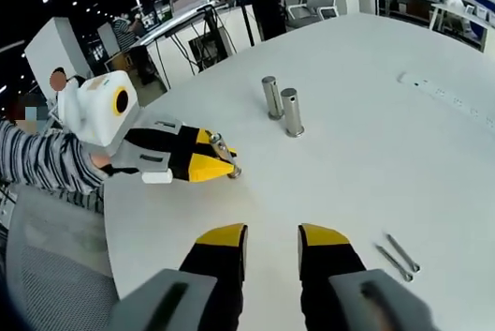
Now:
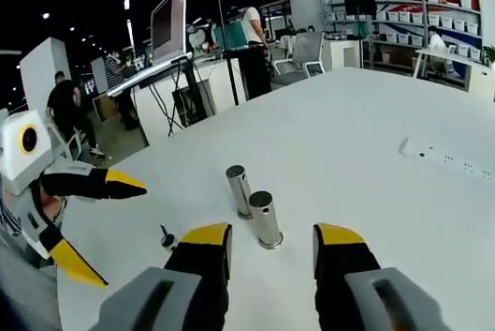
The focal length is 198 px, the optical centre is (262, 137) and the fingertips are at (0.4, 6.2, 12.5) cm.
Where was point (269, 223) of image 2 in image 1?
[294, 113]
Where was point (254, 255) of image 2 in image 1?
[281, 142]
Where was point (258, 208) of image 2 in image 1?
[287, 98]
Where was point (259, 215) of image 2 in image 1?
[287, 104]
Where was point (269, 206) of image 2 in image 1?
[294, 97]
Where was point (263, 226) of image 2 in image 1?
[290, 114]
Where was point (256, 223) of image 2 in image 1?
[284, 117]
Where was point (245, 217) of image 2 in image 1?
[275, 118]
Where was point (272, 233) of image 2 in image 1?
[296, 125]
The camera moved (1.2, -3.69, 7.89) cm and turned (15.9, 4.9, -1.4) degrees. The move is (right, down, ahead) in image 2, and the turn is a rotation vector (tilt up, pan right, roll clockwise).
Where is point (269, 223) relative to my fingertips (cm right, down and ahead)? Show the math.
In image 1: (294, 113)
Lens distortion: too large to triangulate
Depth ≈ 15.7 cm
Right of the camera ≈ 0.6 cm
Down from the camera ≈ 7.3 cm
From the fingertips = (right, down, depth) - fingertips = (0.6, 7.3, 15.7) - (0.4, 6.2, 12.5) = (0.2, 1.1, 3.2) cm
Between the fingers? no
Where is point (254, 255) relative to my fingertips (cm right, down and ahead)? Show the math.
In image 1: (281, 142)
Lens distortion: too large to triangulate
Depth ≈ 17.1 cm
Right of the camera ≈ -0.8 cm
Down from the camera ≈ 11.6 cm
From the fingertips = (right, down, depth) - fingertips = (-0.8, 11.6, 17.1) - (0.4, 6.2, 12.5) = (-1.2, 5.4, 4.6) cm
Between the fingers? no
